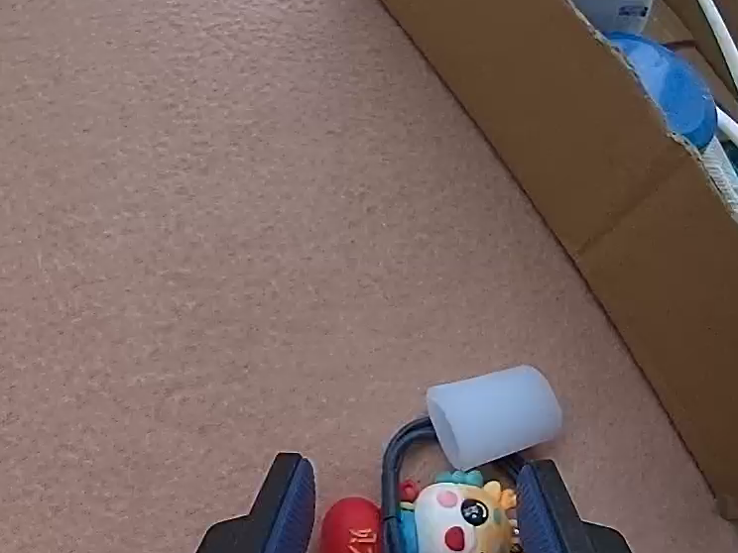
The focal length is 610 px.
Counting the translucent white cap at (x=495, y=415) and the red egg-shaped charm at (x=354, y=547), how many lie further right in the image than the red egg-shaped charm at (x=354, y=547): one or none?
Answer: One
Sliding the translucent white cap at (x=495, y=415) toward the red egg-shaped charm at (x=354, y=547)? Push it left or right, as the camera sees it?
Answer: Left
